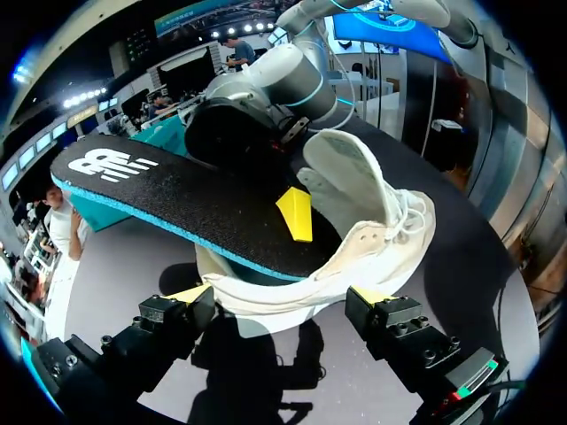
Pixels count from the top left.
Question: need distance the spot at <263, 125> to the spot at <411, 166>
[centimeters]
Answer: I'd say 36.0 centimeters.

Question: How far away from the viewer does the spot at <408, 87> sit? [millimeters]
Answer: I'd estimate 1140 millimeters.

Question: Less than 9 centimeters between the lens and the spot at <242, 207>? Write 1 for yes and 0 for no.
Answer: 0

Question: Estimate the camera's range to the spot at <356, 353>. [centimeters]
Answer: That's 14.0 centimeters.

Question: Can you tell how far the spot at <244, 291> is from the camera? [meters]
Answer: About 0.121 meters.

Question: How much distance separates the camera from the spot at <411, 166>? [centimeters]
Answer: 34.3 centimeters, roughly.

